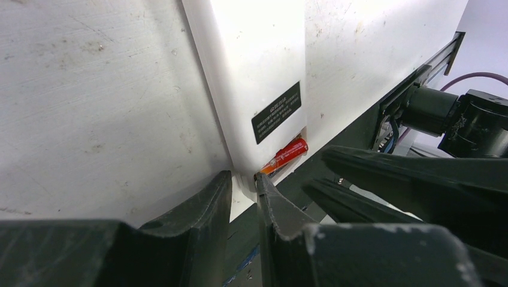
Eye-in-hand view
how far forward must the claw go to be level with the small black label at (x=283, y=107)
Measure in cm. About 1.9 centimeters.
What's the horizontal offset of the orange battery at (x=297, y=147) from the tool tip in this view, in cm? 3.3 centimeters to the right.
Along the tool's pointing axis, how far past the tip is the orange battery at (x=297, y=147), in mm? About 19 millimeters.
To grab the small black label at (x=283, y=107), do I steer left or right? Right.
